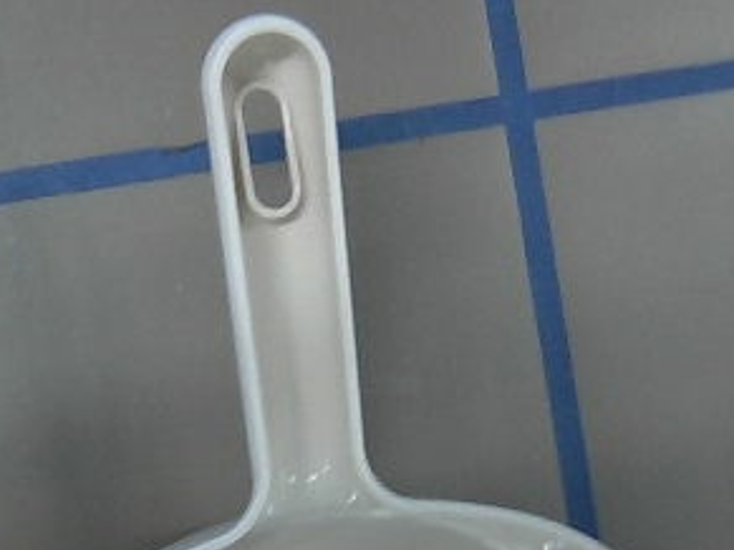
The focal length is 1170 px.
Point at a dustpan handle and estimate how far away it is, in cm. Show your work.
Location: (283, 238)
Opposite edges: (260, 16), (312, 503)
Span in the image = sqrt((312 - 260)^2 + (503 - 16)^2) = 490 px
Physical span: about 15.1 cm
Distance from the camera = focal length * physical span / span in the image = 1170 * 15.1 / 490 = 36.1 cm
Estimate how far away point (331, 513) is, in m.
0.356
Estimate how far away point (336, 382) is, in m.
0.367
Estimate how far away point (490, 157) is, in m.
0.375
